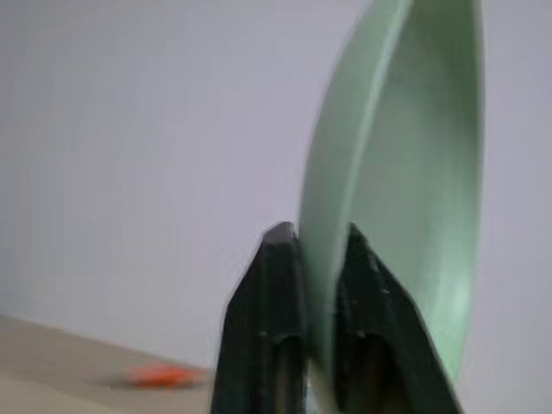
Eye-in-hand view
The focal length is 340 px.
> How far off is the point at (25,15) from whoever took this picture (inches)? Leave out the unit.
32.1
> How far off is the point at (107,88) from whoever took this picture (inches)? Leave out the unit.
31.3
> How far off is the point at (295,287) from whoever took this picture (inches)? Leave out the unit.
2.5
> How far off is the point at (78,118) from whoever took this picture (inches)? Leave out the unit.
31.8
